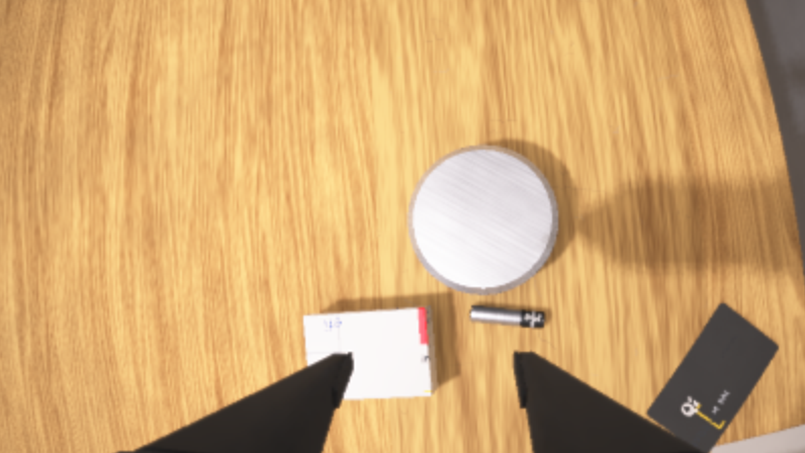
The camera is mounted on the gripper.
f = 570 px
Query: Would the tool's pointing direction hit within 1.2 centimeters of the can? True or false?
Result: false
Query: Operator question: how far should I jog the arm left/right and up/down to center on the card (cm)? Use signs: + is right and down.
Result: (16.9, 8.8)
Query: If you want to line up with the box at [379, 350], is it a left or a right move?
Result: left
